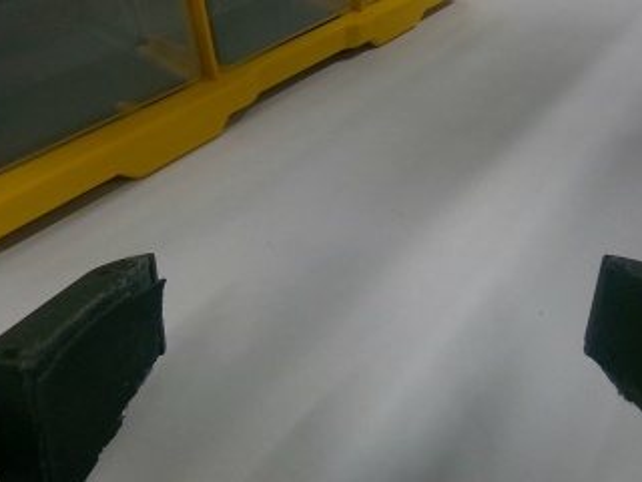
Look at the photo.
Prompt: Using depth, how far is the spot at (81, 35) from the spot at (458, 342), in centimeters? No need to be exact.
Response: 18

Prompt: Using depth, how far is the spot at (408, 121) from the spot at (185, 378), in centimeters? No need to be exact.
Response: 18

Prompt: Using depth, how far is the spot at (498, 81) from the spot at (85, 418), in centimeters? No need to be exact.
Response: 29

Prompt: Tell me whether the spot at (458, 342) is closer to the camera than the spot at (408, 121).
Response: yes

Prompt: Estimate the camera's range to the spot at (498, 81). I need it in centimeters. No need to be exact.
Response: 28

Prompt: Does the spot at (85, 418) lie farther from the camera than the spot at (81, 35)?
Response: no

